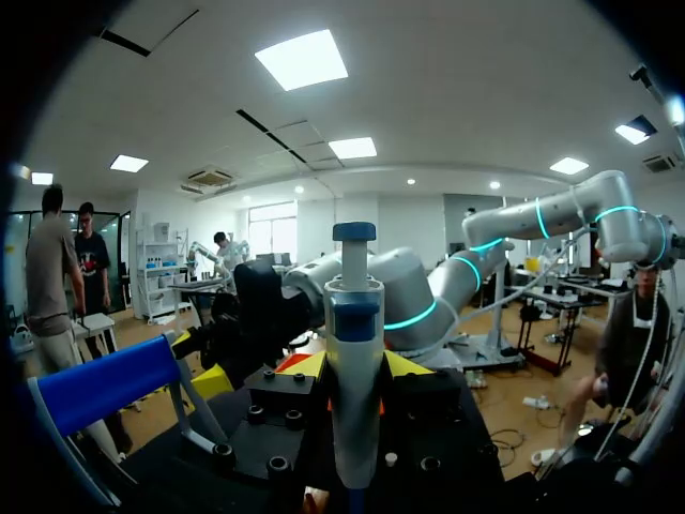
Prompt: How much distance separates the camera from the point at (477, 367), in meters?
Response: 1.765 m.

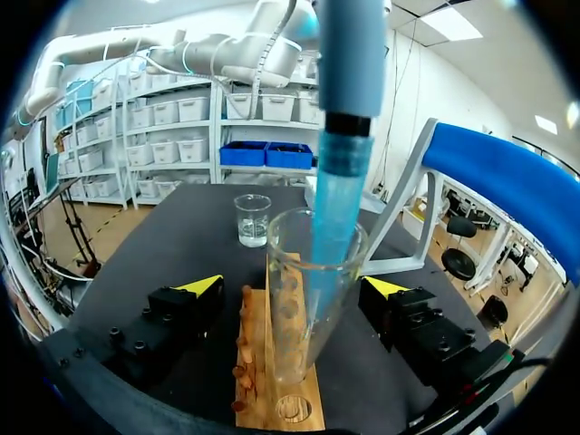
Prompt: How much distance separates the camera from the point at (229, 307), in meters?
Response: 0.228 m.

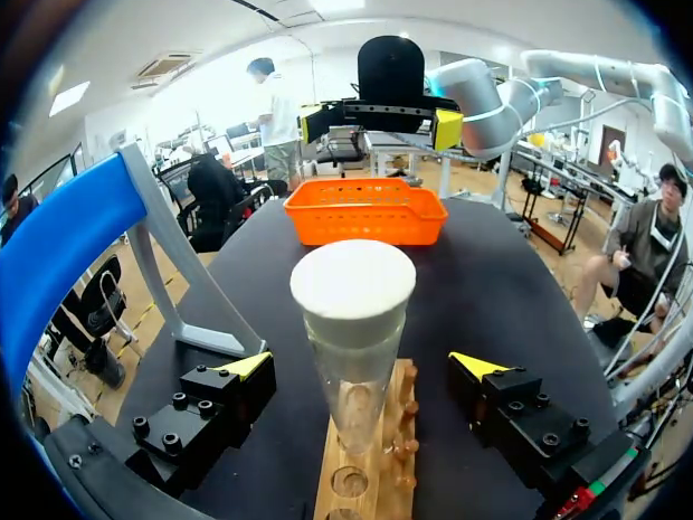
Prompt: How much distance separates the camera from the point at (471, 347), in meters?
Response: 0.253 m.

